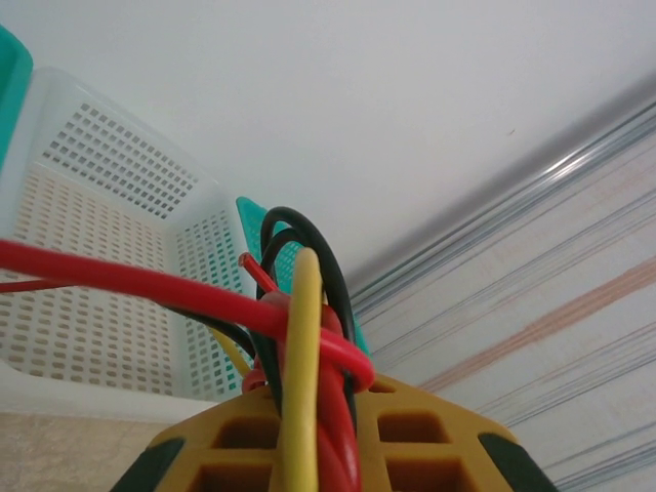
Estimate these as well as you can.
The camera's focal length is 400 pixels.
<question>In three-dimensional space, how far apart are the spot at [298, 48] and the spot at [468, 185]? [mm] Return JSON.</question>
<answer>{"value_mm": 505}</answer>
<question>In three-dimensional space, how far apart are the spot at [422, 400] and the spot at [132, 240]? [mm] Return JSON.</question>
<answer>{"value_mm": 494}</answer>
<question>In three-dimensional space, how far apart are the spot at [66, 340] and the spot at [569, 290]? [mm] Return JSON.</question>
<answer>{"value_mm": 777}</answer>
